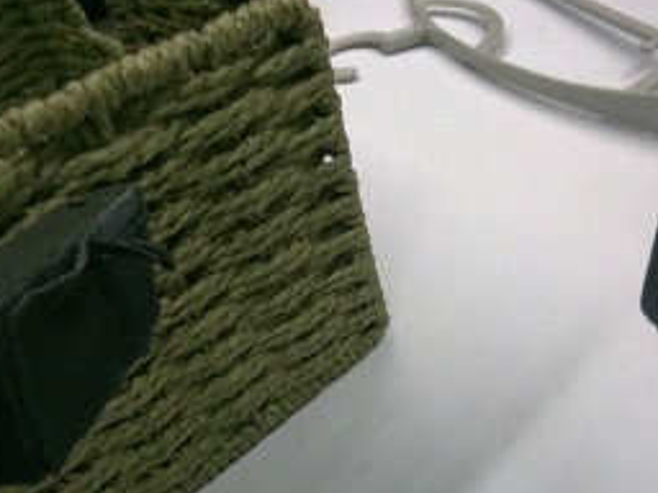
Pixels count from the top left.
(1) What's the z-distance of the surface at (266, 422) from the camera? Use mm. Tell me briefly.
Solution: Roughly 174 mm.
(2) Give the depth of the surface at (584, 337) relative to the camera. Use mm. Tell me briefly.
Solution: Depth: 181 mm.
(3) camera distance: the surface at (399, 227) less than the surface at (307, 183)? Return a boolean.
Solution: false
(4) The surface at (291, 173) further away than the surface at (505, 306)? Return a boolean.
Solution: false
